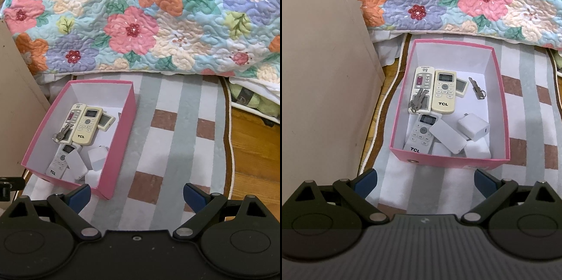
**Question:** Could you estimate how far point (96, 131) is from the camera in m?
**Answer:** roughly 0.463 m

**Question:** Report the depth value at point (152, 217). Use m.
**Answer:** roughly 0.339 m

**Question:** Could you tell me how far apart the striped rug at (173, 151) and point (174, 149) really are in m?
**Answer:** roughly 0.006 m

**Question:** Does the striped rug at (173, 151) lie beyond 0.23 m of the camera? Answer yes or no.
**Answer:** yes

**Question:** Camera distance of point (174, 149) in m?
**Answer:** roughly 0.427 m

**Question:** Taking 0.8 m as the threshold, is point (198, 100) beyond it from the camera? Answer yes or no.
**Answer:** no

